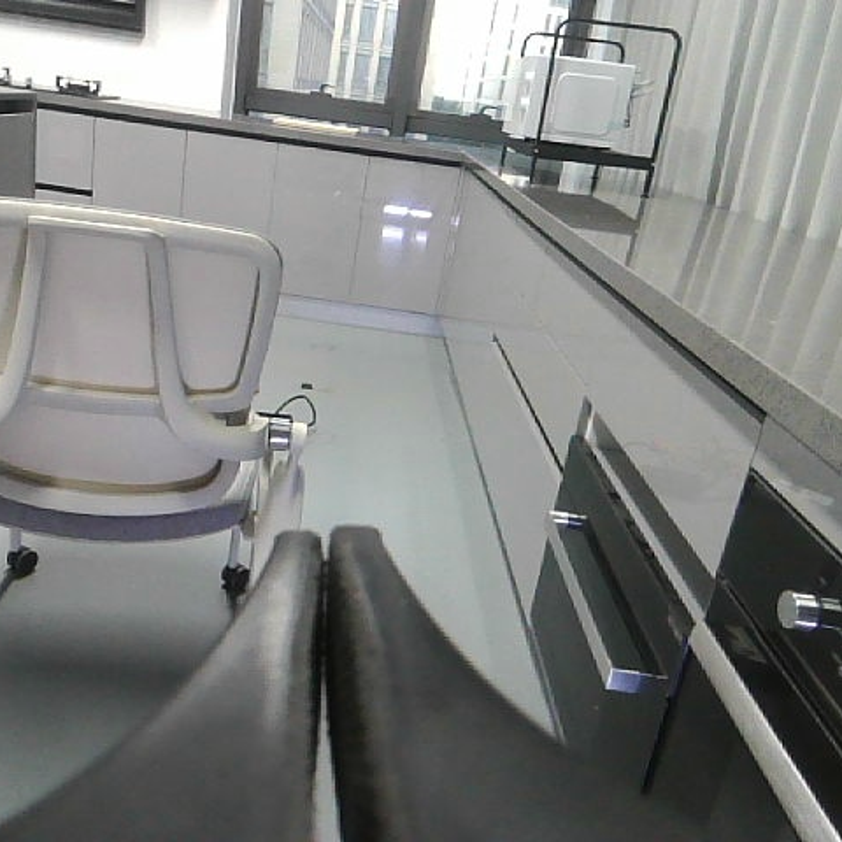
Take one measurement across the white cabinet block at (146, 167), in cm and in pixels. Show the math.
Physical size: about 38.6 cm
Endpoints: (94, 164), (182, 170)
Size in pixels = sqrt((182 - 94)^2 + (170 - 164)^2) = 88 px
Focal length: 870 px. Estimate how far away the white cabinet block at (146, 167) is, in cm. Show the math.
Depth = focal length * physical size / size in pixels = 870 * 38.6 / 88 = 381.6 cm
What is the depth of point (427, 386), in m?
3.291
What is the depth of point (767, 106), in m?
2.345
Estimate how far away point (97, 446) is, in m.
1.155
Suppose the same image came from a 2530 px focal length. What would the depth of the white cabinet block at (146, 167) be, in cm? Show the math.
Depth = focal length * physical size / size in pixels = 2530 * 38.6 / 88 = 1109.8 cm
